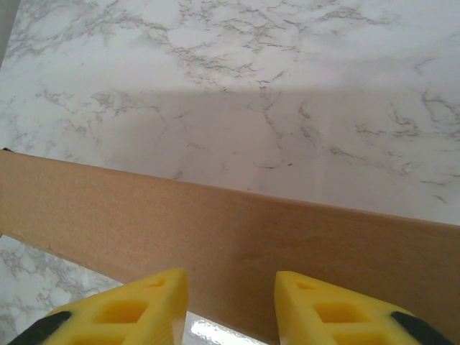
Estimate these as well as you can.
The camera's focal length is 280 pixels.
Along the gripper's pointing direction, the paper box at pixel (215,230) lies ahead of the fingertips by 28mm.
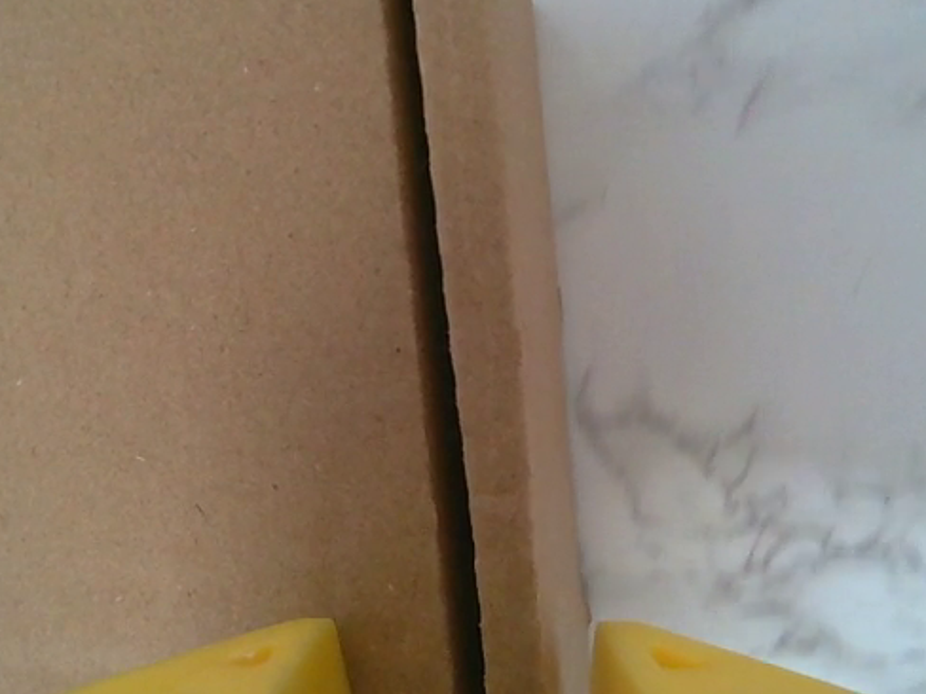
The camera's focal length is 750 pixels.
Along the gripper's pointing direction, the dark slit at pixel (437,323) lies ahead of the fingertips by 15mm.
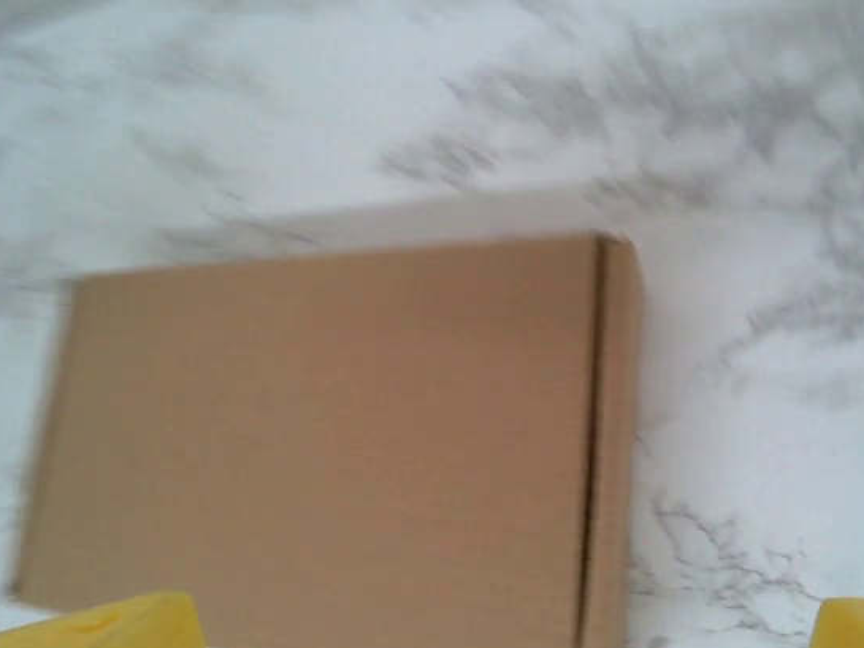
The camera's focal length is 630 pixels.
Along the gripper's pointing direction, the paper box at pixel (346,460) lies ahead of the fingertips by 132mm.
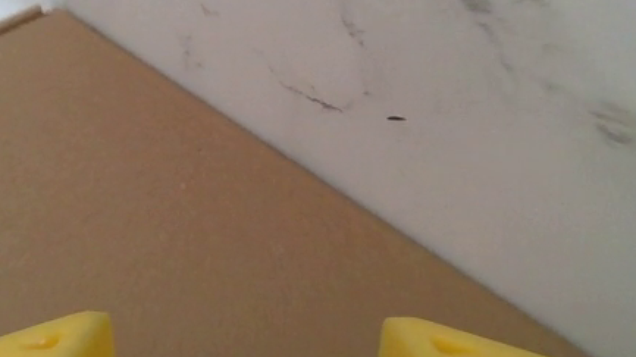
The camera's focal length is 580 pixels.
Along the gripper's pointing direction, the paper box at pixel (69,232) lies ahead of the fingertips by 48mm.
